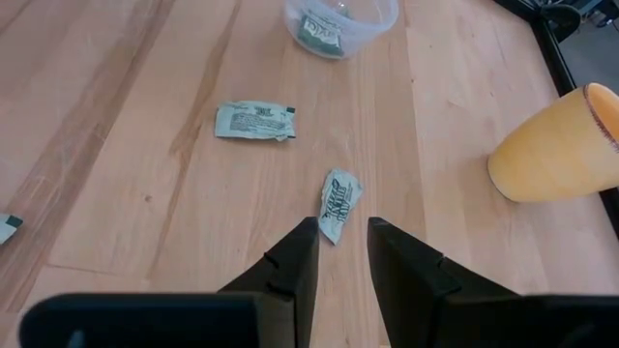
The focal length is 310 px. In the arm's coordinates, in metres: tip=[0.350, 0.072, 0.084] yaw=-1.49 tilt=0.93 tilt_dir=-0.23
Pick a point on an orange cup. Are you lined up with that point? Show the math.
Orange cup: at (553, 162)
Spot straight below the gripper: (269, 278)
Offset right in the picture ≈ 0.223 m
Offset up in the picture ≈ 0.101 m
Picture right, in the arm's axes = (cos(yaw), sin(yaw)) = (cos(-1.49), sin(-1.49)) = (0.081, -0.997)
Picture up, in the arm's axes = (-sin(yaw), cos(yaw)) = (0.997, 0.081)
Move = offset right × picture right + offset up × picture up = 0.223 × (0.081, -0.997) + 0.101 × (0.997, 0.081) = (0.119, -0.214) m
New position = tip + move = (0.350, 0.072) + (0.119, -0.214) = (0.469, -0.142) m
Distance to move = √(0.119² + (-0.214)²) = 0.245 m
Lined up (within 0.02 m)? 0.245 ≥ 0.02, so no
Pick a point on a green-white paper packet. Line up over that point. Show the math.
Green-white paper packet: at (250, 120)
Spot straight below the gripper: (269, 278)
Offset right in the picture ≈ -0.025 m
Offset up in the picture ≈ 0.104 m
Picture right, in the arm's axes = (cos(yaw), sin(yaw)) = (cos(-1.49), sin(-1.49)) = (0.081, -0.997)
Picture up, in the arm's axes = (-sin(yaw), cos(yaw)) = (0.997, 0.081)
Move = offset right × picture right + offset up × picture up = -0.025 × (0.081, -0.997) + 0.104 × (0.997, 0.081) = (0.102, 0.033) m
New position = tip + move = (0.350, 0.072) + (0.102, 0.033) = (0.452, 0.105) m
Distance to move = √(0.102² + 0.033²) = 0.107 m
Already lined up (within 0.02 m)? 0.107 ≥ 0.02, so no
